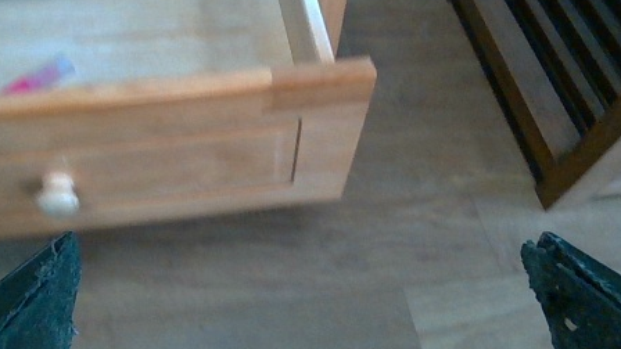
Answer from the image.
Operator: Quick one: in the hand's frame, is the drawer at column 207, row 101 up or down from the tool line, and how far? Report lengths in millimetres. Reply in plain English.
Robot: For the arm to point straight at the drawer at column 207, row 101, its up/down shift in the tool frame is 71 mm down.
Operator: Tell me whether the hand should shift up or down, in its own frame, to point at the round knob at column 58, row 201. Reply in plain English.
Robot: In the gripper's frame, the vertical direction toward the round knob at column 58, row 201 is down.
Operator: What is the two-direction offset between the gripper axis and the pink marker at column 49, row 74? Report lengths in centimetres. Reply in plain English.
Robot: In the tool frame, pointing the fingers straight at the pink marker at column 49, row 74 calls for a shift of 15.1 cm left and 9.7 cm down.
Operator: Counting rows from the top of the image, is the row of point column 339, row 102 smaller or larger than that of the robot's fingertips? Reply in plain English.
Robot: The row number is smaller for point column 339, row 102.
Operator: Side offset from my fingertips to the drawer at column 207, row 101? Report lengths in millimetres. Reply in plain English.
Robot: The left/right displacement of the drawer at column 207, row 101 relative to the tool tip is 31 mm left.
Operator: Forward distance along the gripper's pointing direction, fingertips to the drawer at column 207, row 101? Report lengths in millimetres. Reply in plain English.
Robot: The along-axis distance from the fingertips to the drawer at column 207, row 101 works out to 189 mm.
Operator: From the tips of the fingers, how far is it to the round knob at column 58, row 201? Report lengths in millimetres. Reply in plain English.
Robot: The round knob at column 58, row 201 is located 268 mm from the end effector's fingertips.
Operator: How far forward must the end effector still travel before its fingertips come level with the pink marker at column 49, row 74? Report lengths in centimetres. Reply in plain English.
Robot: In the pointing direction, the distance still to close between the jaws and the pink marker at column 49, row 74 is 27.9 cm.
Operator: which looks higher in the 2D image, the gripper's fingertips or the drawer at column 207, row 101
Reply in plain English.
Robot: In the 2D image, the drawer at column 207, row 101 appears higher than the gripper's fingertips.
